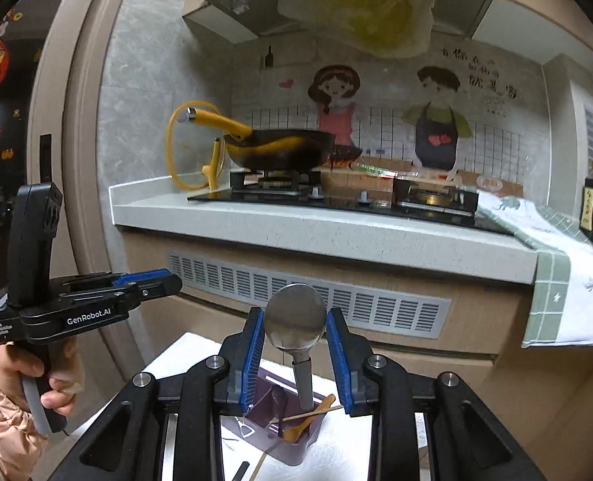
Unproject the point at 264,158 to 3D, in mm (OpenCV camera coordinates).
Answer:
(-75, -194, 561)

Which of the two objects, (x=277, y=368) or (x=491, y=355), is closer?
(x=491, y=355)

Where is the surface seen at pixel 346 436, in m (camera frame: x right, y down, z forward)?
(0.085, 0.328, 0.315)

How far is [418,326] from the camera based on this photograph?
358 mm

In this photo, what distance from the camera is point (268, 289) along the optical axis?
0.441m

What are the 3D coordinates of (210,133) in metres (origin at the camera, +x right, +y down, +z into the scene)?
(-0.305, -0.385, 0.789)

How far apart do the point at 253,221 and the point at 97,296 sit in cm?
27.7

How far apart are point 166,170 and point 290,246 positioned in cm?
57.2

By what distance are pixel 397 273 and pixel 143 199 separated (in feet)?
2.202

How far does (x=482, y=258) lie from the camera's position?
10.76 inches

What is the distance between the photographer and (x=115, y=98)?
0.451m

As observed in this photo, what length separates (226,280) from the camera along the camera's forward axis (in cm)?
47.1

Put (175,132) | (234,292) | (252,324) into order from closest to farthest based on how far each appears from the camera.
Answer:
(252,324) < (234,292) < (175,132)

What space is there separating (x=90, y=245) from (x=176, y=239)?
10.25 inches

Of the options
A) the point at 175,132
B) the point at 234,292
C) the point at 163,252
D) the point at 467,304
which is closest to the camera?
the point at 467,304

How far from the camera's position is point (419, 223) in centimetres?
33.5

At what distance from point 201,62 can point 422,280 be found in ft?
3.242

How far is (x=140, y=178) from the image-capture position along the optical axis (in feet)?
1.990

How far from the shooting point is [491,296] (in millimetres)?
300

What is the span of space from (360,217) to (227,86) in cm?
91.0

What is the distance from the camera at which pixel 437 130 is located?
703 millimetres

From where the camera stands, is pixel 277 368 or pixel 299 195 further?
pixel 299 195
